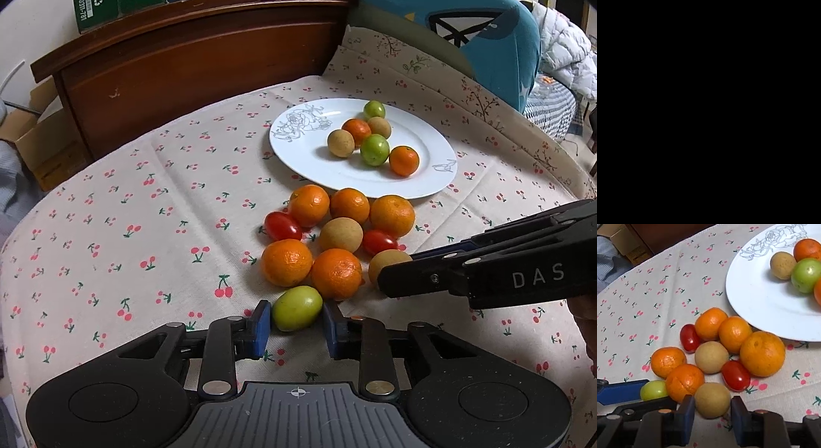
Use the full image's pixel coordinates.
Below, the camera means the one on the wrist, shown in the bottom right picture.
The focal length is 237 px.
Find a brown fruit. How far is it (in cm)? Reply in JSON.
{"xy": [712, 398], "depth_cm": 14.1}
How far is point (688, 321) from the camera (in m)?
0.263
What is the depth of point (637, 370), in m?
0.258
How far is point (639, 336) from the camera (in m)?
0.295
